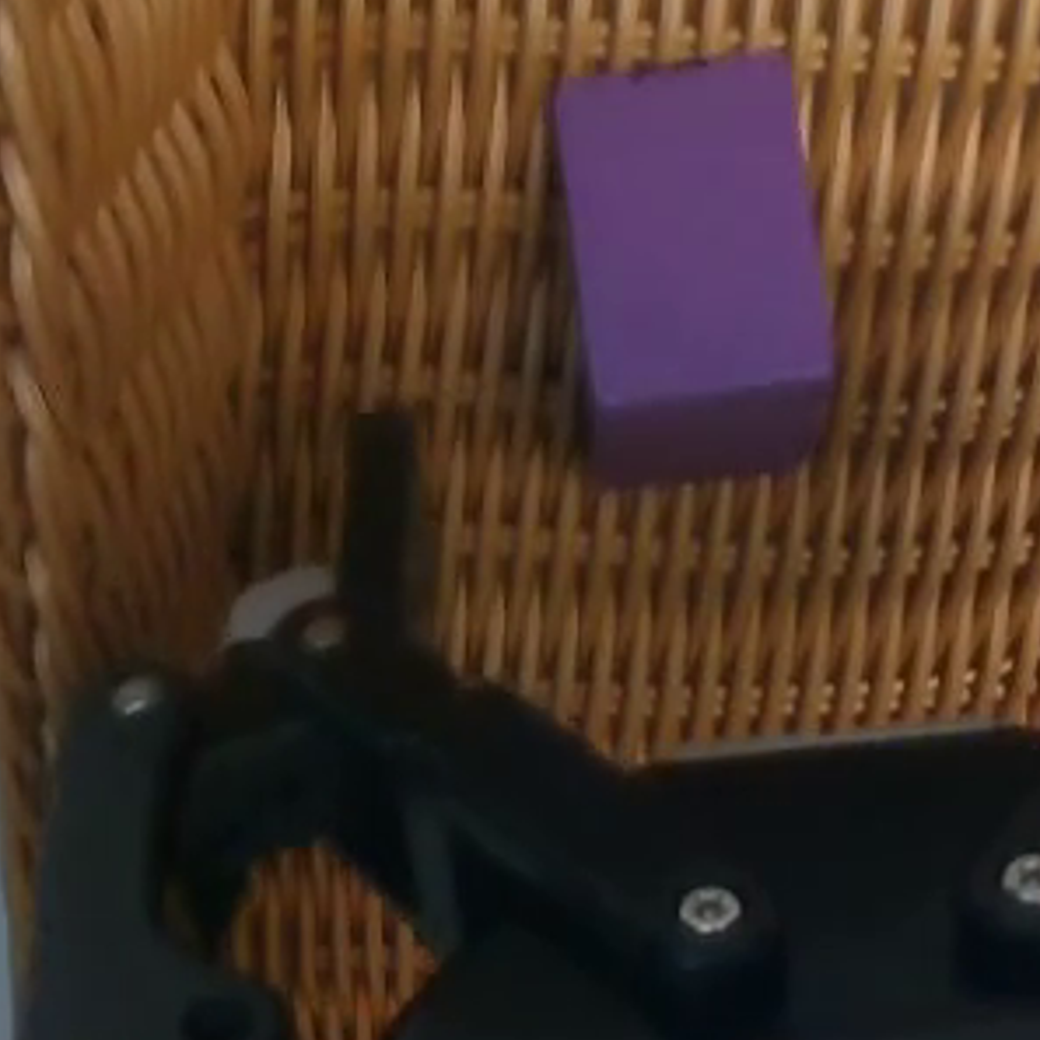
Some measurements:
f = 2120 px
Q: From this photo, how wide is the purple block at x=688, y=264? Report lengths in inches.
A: Approx. 1.2 inches.
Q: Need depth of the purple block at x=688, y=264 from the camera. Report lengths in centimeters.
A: Approx. 25.9 centimeters.
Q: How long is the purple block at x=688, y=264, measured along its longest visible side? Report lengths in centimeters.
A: Approx. 5.2 centimeters.
